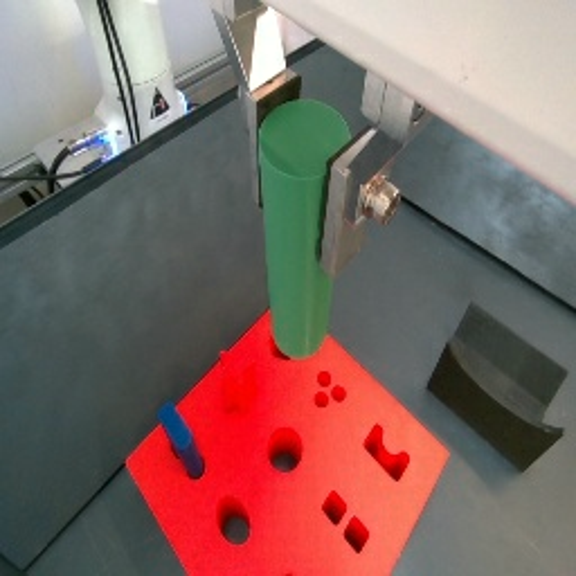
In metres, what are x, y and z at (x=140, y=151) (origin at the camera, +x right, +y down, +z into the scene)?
(-0.181, -0.134, 0.452)

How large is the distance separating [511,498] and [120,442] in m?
0.428

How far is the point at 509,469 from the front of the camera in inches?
15.35

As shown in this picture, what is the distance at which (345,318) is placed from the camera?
496mm

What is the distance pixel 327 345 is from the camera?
41.3 cm

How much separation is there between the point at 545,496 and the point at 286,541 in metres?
0.287

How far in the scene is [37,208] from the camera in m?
0.365

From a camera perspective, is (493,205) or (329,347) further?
(493,205)

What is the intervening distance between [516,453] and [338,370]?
205 millimetres

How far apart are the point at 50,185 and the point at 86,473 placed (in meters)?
0.408

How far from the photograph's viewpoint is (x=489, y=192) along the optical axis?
551mm

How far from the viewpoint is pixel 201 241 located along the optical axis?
443mm

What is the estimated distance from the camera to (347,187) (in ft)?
0.359

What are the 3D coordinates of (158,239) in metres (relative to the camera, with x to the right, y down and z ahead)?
(-0.145, -0.045, 0.415)

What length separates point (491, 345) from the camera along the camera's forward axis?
1.476 ft

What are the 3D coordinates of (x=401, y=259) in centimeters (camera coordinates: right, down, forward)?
(18.9, -3.6, 55.3)

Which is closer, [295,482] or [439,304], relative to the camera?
[295,482]

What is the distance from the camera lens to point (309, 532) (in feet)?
1.029

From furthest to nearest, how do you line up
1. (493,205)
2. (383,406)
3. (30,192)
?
(30,192) > (493,205) > (383,406)

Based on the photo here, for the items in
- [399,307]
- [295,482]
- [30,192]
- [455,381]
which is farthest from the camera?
[30,192]

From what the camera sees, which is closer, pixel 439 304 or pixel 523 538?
pixel 523 538

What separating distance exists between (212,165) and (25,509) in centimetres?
34.2

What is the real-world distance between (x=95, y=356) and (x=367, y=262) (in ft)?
1.271
